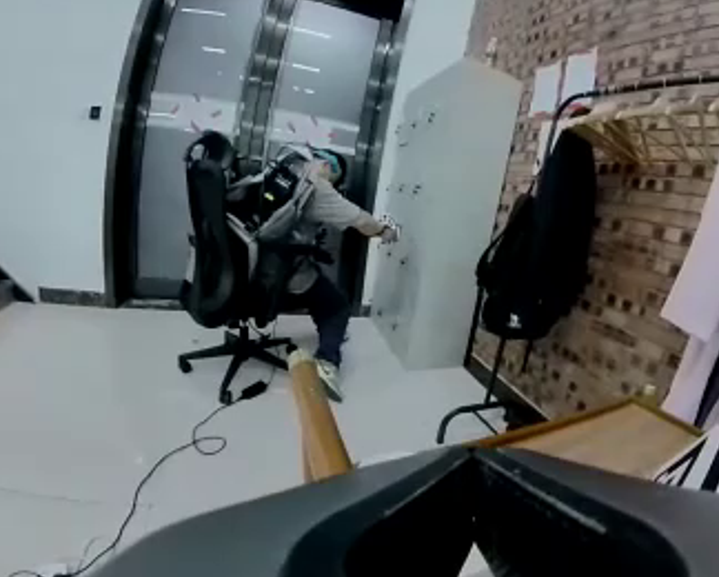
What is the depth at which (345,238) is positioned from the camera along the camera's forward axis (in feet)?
9.024

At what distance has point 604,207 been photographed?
110.1 cm

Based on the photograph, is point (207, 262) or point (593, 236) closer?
point (593, 236)

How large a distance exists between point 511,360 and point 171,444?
1.628m

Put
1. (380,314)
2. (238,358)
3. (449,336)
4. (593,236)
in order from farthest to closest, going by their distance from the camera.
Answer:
(380,314)
(449,336)
(238,358)
(593,236)

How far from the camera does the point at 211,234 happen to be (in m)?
1.429

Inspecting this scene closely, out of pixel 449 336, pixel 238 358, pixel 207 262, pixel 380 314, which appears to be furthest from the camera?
pixel 380 314

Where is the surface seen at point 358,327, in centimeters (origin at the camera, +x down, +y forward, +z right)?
(29.4, 258.3, -1.3)

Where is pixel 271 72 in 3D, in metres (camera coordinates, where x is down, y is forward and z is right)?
(-1.582, 2.326, -0.727)

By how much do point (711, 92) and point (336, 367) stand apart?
1.940 m

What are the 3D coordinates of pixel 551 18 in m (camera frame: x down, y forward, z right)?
(-1.572, 1.376, 0.975)

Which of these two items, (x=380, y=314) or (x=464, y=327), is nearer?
(x=464, y=327)

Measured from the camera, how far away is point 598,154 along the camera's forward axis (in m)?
1.128

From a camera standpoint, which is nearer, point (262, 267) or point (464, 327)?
point (262, 267)

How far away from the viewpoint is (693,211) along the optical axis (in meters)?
0.729

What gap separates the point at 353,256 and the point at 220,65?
1.761 m

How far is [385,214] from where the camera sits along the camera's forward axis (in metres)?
2.573

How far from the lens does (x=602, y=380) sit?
1076 millimetres

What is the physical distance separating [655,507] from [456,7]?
3.339 m

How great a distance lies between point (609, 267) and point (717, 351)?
0.709 meters

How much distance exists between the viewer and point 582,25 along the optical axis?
1.163 m

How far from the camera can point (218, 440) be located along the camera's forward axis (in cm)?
132.9

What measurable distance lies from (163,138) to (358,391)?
7.256 ft
